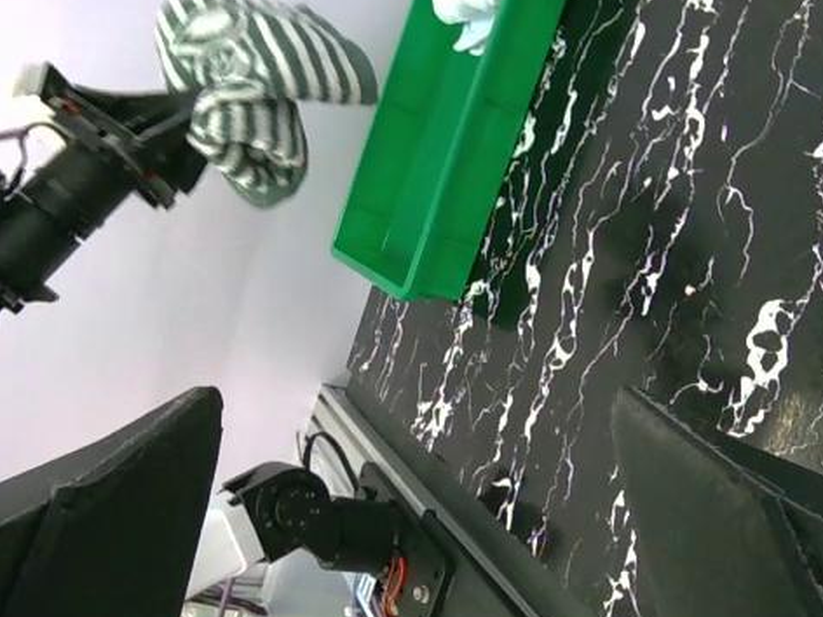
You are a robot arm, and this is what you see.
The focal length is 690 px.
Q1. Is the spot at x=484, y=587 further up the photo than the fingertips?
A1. no

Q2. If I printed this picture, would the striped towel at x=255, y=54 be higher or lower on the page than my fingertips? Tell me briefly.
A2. The striped towel at x=255, y=54 is higher in the picture.

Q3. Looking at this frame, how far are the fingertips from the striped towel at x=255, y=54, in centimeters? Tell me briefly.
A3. approx 36.7 cm

